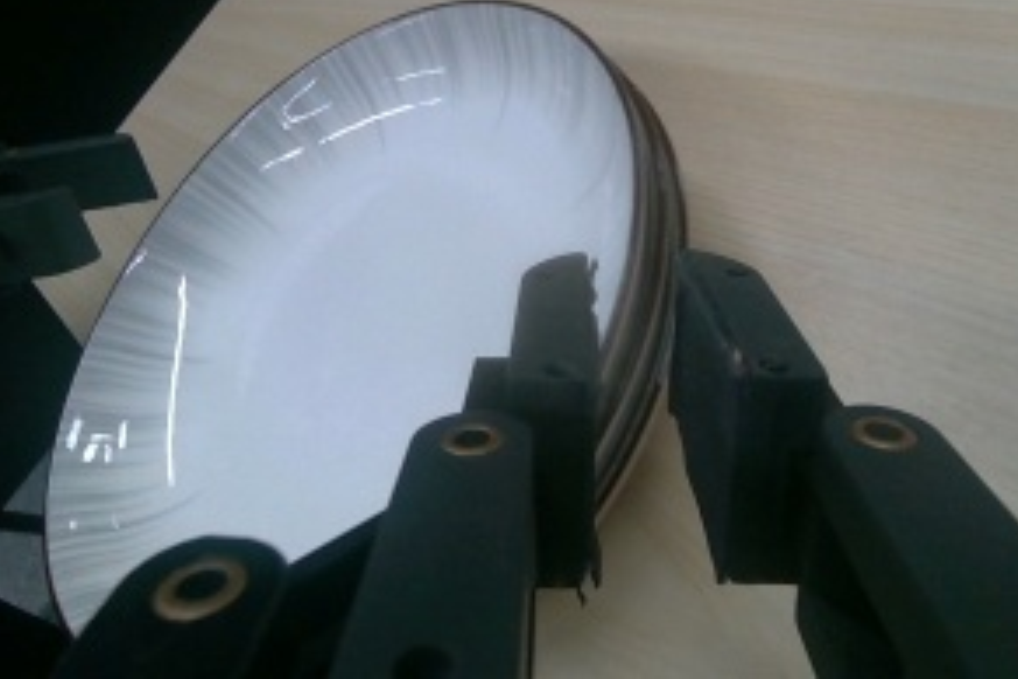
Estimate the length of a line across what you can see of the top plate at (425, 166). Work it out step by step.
True size ≈ 18.7 cm
Edges: (46, 515), (615, 77)
Apparent size = √((615 - 46)² + (515 - 77)²) = 718 px
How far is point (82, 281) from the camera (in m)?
0.365
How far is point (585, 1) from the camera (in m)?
0.270
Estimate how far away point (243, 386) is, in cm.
23.1
